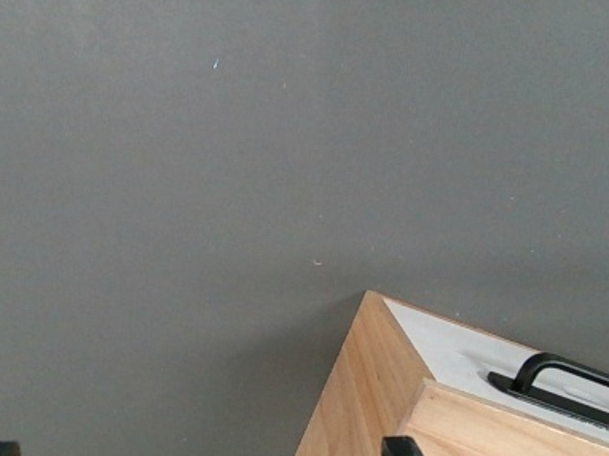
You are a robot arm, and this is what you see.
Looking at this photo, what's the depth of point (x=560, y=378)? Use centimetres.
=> 50.0
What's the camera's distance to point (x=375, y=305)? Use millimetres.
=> 564
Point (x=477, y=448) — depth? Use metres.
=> 0.407
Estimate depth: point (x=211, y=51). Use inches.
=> 21.6
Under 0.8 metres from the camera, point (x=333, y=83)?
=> Yes
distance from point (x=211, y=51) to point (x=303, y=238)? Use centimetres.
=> 19.0
